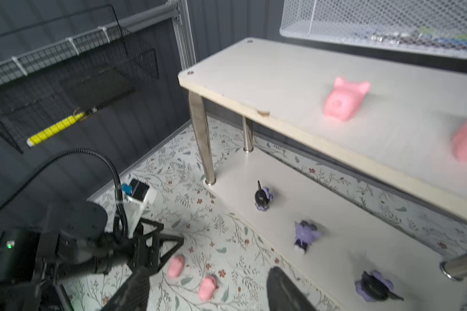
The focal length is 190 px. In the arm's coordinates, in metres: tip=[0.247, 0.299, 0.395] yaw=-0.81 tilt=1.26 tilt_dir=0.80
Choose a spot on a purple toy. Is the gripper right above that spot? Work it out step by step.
Purple toy: pixel (373, 286)
Where the gripper would land: (213, 297)
Gap right in the image ≈ 0.231 m
Gap up in the image ≈ 0.058 m
Image right, in the arm's axes = (cos(yaw), sin(yaw)) = (cos(-0.81), sin(-0.81)) = (0.689, -0.724)
Image up, in the arm's axes = (-sin(yaw), cos(yaw)) = (0.724, 0.689)
Move = gap right × image right + gap up × image up = 0.231 × (0.689, -0.724) + 0.058 × (0.724, 0.689) = (0.201, -0.127) m
New position = tip + move = (0.247, 0.299) + (0.201, -0.127) = (0.448, 0.172) m
Length of the move = √(0.201² + (-0.127)²) = 0.238 m
Lined up (within 0.02 m)? 0.238 ≥ 0.02, so no
